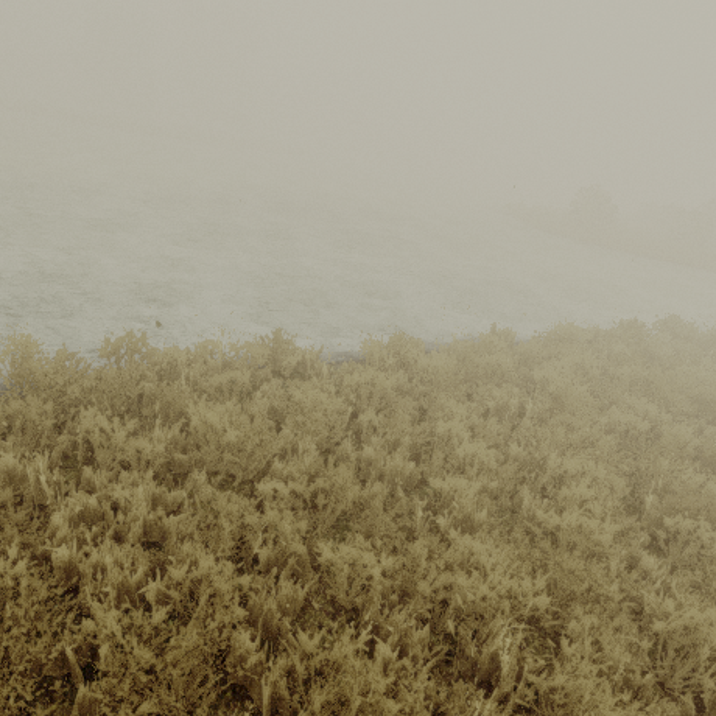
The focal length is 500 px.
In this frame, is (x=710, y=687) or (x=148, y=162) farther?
(x=148, y=162)

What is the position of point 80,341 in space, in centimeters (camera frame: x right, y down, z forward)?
(-406, -25, 687)

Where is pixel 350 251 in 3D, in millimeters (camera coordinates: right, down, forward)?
(-275, -3412, 15470)

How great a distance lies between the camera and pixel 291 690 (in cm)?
323

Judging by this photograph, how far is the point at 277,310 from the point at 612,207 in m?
28.6

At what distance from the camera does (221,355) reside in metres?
6.51

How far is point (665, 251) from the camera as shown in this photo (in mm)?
27369

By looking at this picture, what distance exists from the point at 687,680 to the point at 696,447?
4017mm

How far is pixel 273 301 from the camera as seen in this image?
10.0m

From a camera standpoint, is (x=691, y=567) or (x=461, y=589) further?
(x=691, y=567)

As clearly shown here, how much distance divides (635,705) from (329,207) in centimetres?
2172

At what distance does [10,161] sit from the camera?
19.4 metres

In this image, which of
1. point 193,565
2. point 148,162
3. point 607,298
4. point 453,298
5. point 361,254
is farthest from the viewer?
point 148,162

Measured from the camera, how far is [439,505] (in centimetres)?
500

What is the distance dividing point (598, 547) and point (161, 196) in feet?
59.4

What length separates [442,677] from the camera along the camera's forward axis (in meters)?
3.66

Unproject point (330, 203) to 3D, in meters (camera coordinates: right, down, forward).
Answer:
(-1.44, -7.87, 24.39)

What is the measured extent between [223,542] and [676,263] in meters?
28.8

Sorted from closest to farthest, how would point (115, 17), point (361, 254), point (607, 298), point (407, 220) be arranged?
point (361, 254), point (607, 298), point (407, 220), point (115, 17)

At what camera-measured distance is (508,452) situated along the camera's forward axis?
20.2ft

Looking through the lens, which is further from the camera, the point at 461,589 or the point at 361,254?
the point at 361,254
